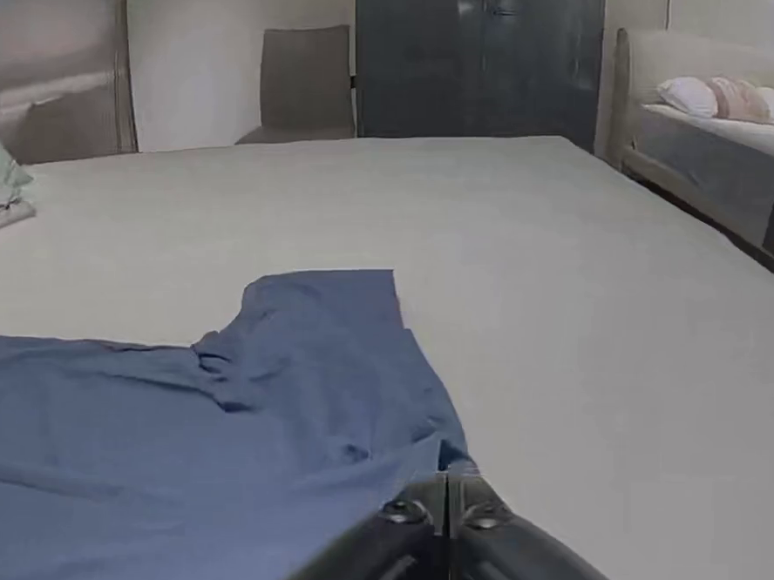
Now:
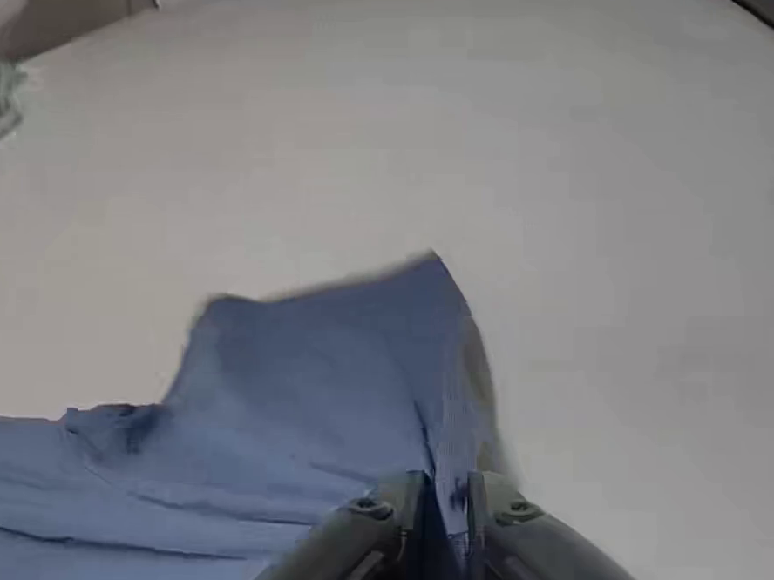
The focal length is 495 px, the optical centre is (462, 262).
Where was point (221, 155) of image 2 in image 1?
[245, 270]
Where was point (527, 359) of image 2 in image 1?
[486, 397]
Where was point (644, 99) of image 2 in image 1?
[568, 254]
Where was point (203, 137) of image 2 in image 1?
[226, 256]
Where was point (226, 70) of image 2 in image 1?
[238, 213]
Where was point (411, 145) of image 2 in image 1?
[397, 277]
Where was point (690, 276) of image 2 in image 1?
[598, 354]
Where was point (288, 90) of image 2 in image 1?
[295, 233]
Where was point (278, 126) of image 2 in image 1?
[290, 257]
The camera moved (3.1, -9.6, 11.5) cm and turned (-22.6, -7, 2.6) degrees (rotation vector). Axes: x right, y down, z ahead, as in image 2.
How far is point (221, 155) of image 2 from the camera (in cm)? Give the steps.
Same point in image 1: (245, 270)
Lens distortion: too large to triangulate
Depth by eye ~ 41.0 cm
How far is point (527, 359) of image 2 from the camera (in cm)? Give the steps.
Same point in image 1: (486, 397)
Lens distortion: small
With the camera's turn undone = (486, 397) rotated by (22.6, 7, -2.6) degrees = (548, 196)
Parallax in y = 196 - 359 = -163 px
Pixels from centre = 196 - 262 = -66 px
Depth = (focal length * move down - pixels from centre * move ahead) / parallax = (495 * (-9.6) - (-66) * 11.5) / (-163) = (-4752 - (-759)) / (-163) = -3993 / (-163) = 24.5 cm
